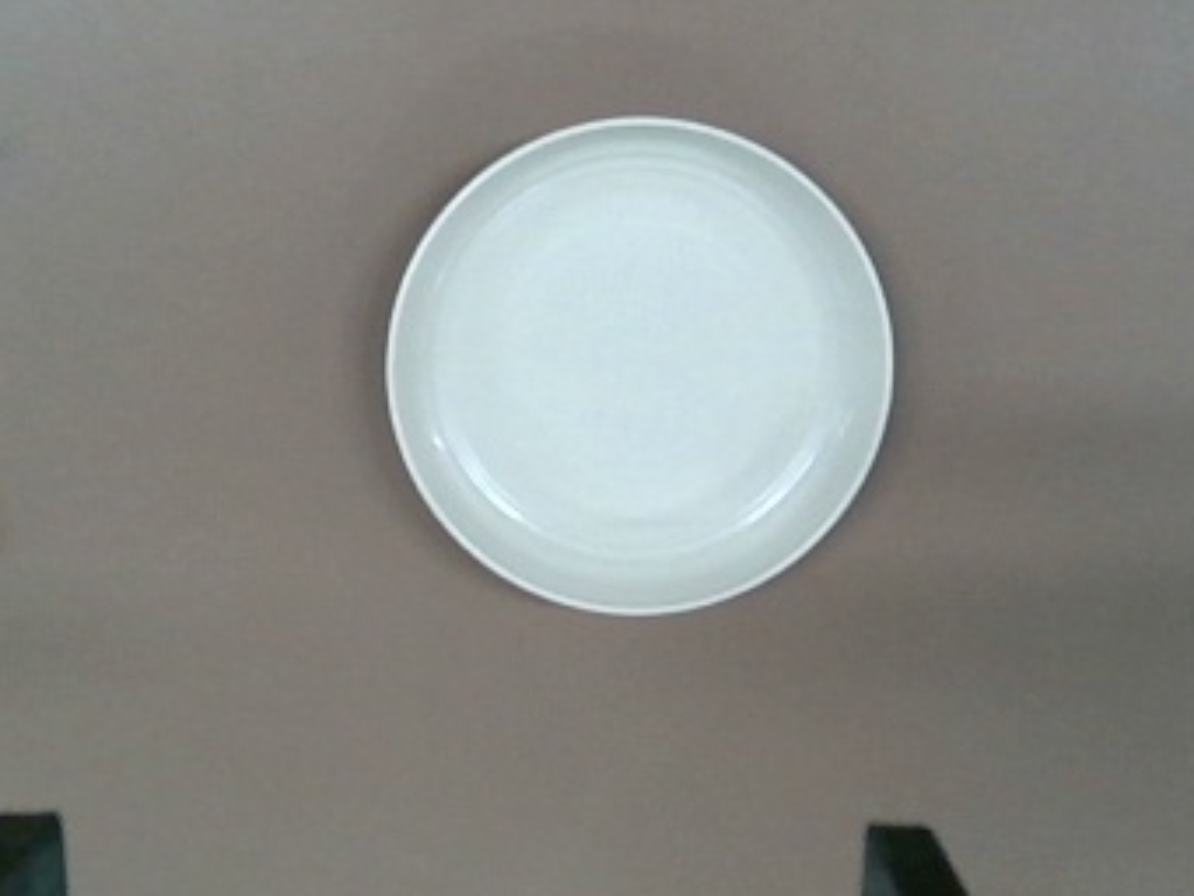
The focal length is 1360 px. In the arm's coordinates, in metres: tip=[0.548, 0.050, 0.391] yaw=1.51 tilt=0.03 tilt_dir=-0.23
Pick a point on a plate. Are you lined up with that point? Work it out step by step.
Plate: at (639, 351)
Spot straight below the gripper: (534, 362)
Offset right in the image ~ 0.043 m
Offset up in the image ~ 0.004 m
Image right, in the arm's axes = (cos(yaw), sin(yaw)) = (cos(1.51), sin(1.51)) = (0.061, 0.998)
Image up, in the arm's axes = (-sin(yaw), cos(yaw)) = (-0.998, 0.061)
Move = offset right * image right + offset up * image up = 0.043 * (0.061, 0.998) + 0.004 * (-0.998, 0.061) = (-0.001, 0.043) m
New position = tip + move = (0.548, 0.050) + (-0.001, 0.043) = (0.547, 0.093) m
Distance to move = sqrt((-0.001)**2 + 0.043**2) = 0.043 m
Lined up (within 0.02 m)? 0.043 >= 0.02, so no
